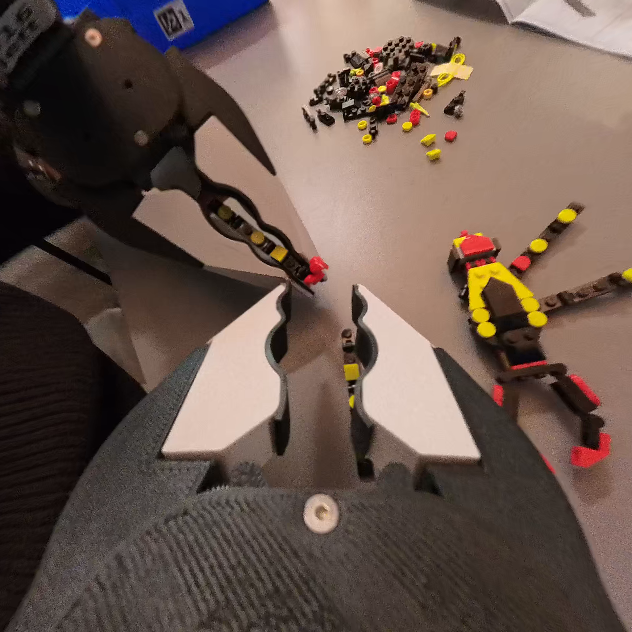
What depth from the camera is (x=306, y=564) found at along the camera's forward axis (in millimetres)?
45

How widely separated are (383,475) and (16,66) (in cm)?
19.9

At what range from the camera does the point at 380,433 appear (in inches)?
2.72

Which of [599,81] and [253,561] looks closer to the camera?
[253,561]

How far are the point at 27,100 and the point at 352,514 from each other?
19.7 cm

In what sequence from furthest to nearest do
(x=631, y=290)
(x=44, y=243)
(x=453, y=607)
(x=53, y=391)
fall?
(x=44, y=243) > (x=53, y=391) > (x=631, y=290) > (x=453, y=607)

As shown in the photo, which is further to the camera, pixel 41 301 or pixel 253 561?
pixel 41 301

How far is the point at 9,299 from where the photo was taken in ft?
0.659

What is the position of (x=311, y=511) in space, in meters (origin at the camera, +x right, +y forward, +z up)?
(-0.001, 0.052, -0.034)

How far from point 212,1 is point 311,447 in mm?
541

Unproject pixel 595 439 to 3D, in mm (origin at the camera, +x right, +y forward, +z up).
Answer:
(118, 121, -52)

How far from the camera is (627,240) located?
6.47 inches

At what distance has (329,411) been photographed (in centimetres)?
17.1

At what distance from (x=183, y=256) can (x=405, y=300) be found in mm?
132

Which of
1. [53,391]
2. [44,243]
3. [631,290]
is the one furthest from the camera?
[44,243]

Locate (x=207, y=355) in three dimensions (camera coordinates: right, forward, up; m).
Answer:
(-0.033, 0.089, -0.012)

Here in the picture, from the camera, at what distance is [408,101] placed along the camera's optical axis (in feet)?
0.817

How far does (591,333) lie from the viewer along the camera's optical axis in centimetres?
15.1

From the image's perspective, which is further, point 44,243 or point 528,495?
point 44,243

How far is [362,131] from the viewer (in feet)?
0.840

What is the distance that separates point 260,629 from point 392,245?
0.649ft

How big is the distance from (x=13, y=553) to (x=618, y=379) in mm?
292

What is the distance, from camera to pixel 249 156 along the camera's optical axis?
0.152m
